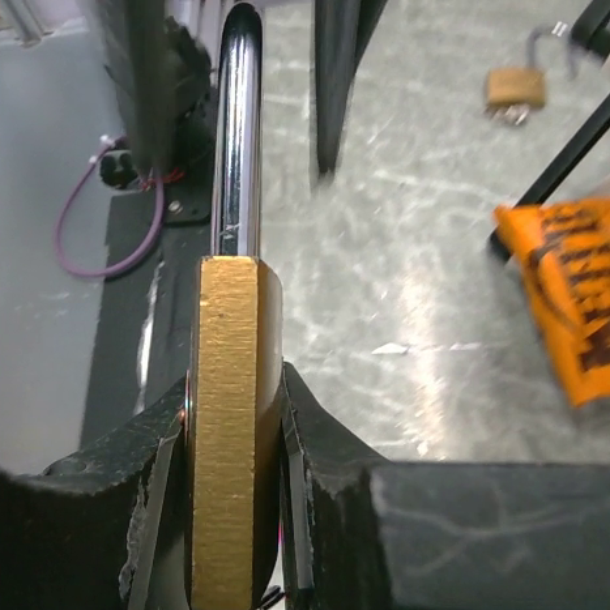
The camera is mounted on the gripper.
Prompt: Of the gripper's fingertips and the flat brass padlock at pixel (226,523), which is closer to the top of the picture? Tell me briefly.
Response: The gripper's fingertips are nearer the top of the picture than the flat brass padlock at pixel (226,523).

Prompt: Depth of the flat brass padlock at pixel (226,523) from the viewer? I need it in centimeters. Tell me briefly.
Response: About 7.7 centimeters.

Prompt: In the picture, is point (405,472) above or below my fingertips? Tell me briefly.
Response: Point (405,472) appears below the fingertips in the picture.

